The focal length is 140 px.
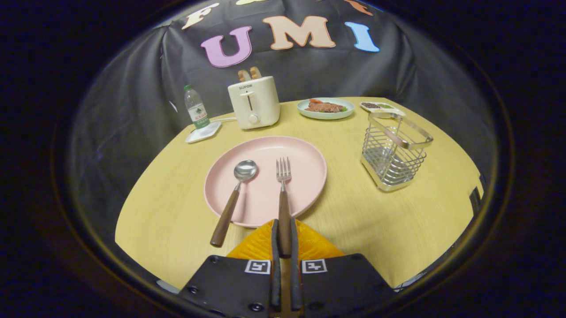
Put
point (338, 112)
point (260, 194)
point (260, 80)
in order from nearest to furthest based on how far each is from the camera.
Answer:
point (260, 194) < point (260, 80) < point (338, 112)

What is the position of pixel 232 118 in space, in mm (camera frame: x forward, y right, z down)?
(539, -220, -221)

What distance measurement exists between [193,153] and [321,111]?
427mm

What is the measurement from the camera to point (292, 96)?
712mm

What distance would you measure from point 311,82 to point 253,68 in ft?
1.31

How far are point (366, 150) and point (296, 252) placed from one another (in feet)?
0.70

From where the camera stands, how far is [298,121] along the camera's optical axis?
0.44m

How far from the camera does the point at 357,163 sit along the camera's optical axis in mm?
254

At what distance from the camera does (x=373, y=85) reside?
59.6cm

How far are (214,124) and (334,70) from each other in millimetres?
677

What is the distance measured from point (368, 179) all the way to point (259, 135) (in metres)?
0.31

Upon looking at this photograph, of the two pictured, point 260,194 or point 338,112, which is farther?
point 338,112

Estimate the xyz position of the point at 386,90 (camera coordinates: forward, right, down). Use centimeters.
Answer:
(59.8, 60.6, -51.5)

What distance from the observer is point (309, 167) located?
0.824ft

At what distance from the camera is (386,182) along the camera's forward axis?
18.0 cm

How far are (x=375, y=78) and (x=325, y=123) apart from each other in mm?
603

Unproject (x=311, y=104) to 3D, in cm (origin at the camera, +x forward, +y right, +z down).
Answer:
(48.8, 9.5, -25.9)

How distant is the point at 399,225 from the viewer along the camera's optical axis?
13.8 cm

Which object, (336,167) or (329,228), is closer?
(329,228)

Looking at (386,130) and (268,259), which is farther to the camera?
(386,130)

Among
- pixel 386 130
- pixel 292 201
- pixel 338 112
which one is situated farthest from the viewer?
pixel 338 112

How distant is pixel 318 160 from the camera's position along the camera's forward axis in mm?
244

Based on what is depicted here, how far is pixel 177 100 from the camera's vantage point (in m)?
0.63
